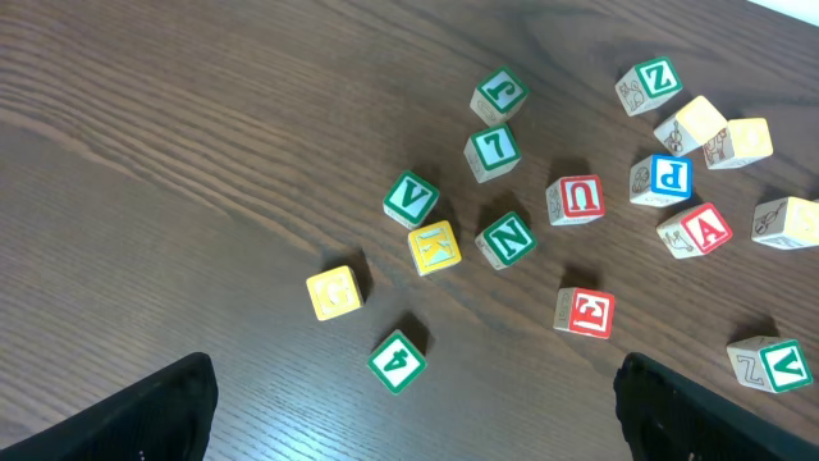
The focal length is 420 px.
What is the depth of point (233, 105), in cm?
33.4
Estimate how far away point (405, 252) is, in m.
0.317
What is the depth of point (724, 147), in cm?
31.5
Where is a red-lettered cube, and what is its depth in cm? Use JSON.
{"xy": [584, 313], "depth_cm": 28.3}
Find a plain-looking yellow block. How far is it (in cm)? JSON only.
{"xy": [330, 286], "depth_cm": 28.2}
